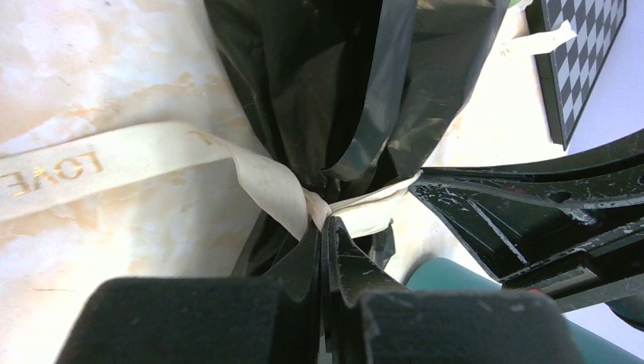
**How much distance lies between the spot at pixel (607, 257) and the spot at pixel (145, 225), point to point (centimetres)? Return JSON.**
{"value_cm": 22.9}

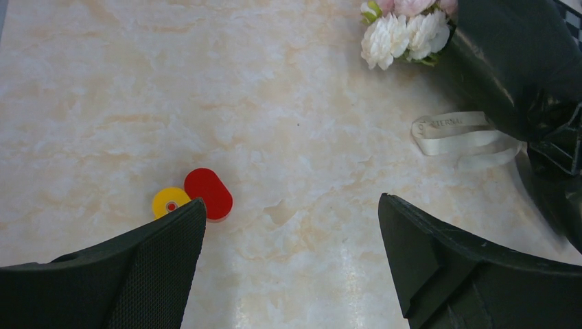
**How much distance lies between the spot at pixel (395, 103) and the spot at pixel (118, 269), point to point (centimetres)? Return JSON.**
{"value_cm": 46.5}

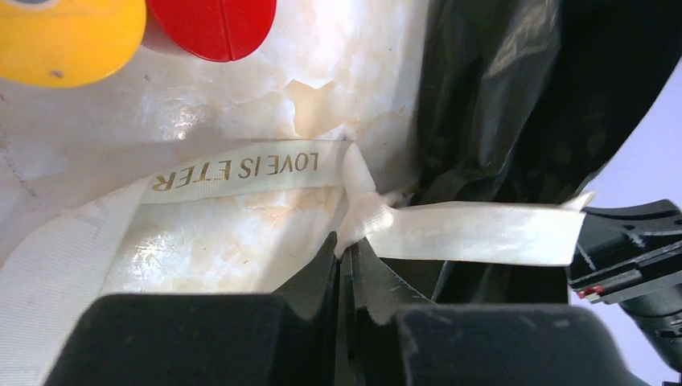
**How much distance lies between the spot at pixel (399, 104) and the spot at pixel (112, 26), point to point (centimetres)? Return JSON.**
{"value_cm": 17.3}

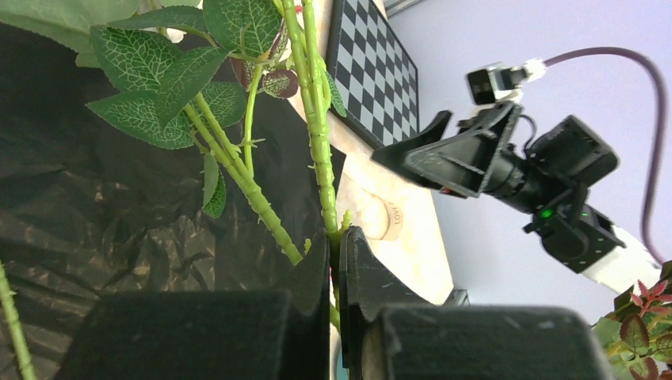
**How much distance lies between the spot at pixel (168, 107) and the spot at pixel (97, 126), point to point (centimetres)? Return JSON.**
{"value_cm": 14.5}

